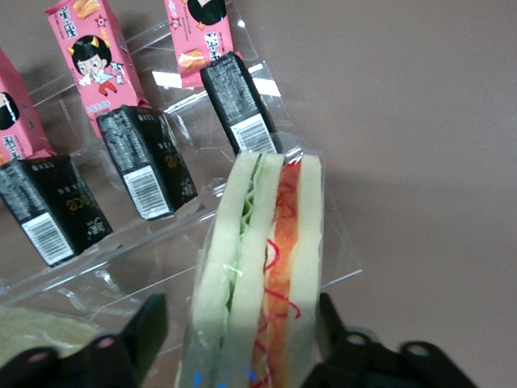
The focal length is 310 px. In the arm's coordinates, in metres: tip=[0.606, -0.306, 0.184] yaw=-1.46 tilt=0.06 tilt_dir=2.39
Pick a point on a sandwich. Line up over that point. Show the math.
Sandwich: at (262, 267)
Going straight down, the gripper lands at: (242, 301)
Error right in the picture ≈ 0.011 m
Error up in the picture ≈ 0.023 m
Picture right, in the arm's axes = (cos(yaw), sin(yaw)) = (cos(-1.46), sin(-1.46)) = (0.111, -0.994)
Picture up, in the arm's axes = (-sin(yaw), cos(yaw)) = (0.994, 0.111)
Move = error right × picture right + error up × picture up = 0.011 × (0.111, -0.994) + 0.023 × (0.994, 0.111) = (0.024, -0.008) m
Target = tip + move = (0.606, -0.306) + (0.024, -0.008) = (0.630, -0.314) m
Distance to move = √(0.024² + (-0.008)²) = 0.025 m
Lined up before moving (within 0.02 m)? 0.025 ≥ 0.02, so no
